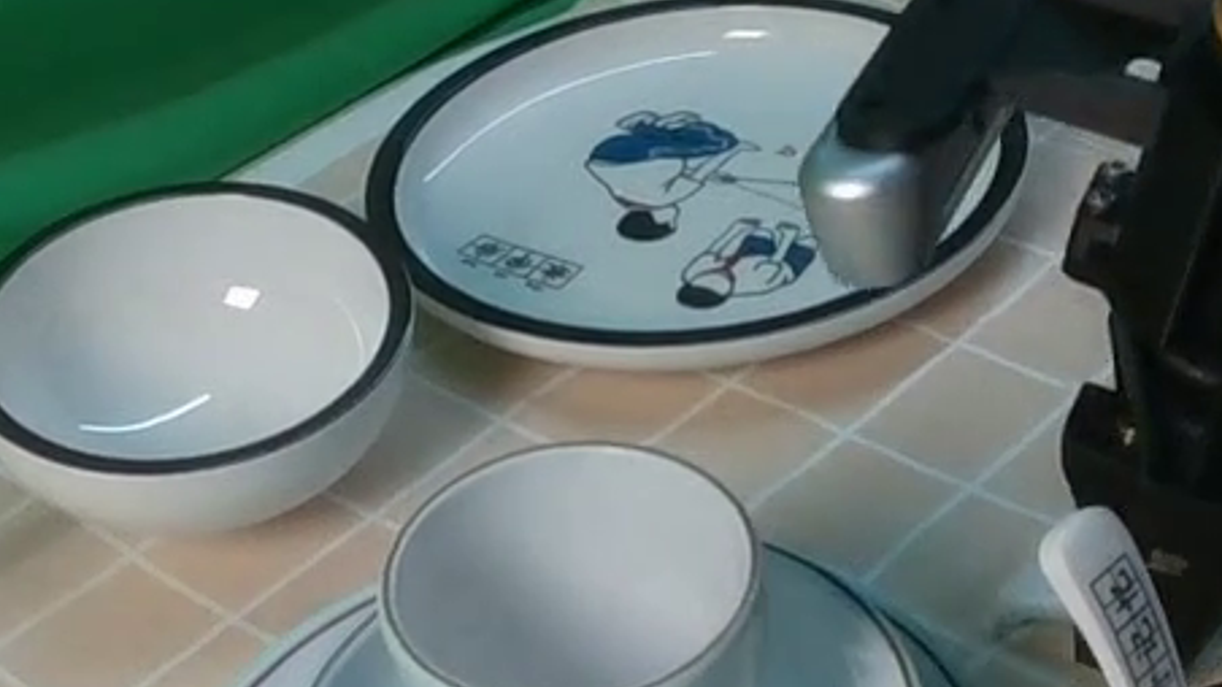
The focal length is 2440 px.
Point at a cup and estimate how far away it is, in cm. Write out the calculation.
Position in the image: (571, 569)
Opposite edges: (396, 670), (758, 670)
Apparent size = 758 - 396 = 362 px
Physical size ≈ 6.8 cm
Distance from the camera = focal length × physical size / apparent size = 2440 × 6.8 / 362 = 45.8 cm
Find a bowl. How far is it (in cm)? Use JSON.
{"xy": [187, 334], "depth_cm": 64.3}
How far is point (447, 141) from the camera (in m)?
0.737
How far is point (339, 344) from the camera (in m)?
0.620
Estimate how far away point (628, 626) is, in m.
0.493
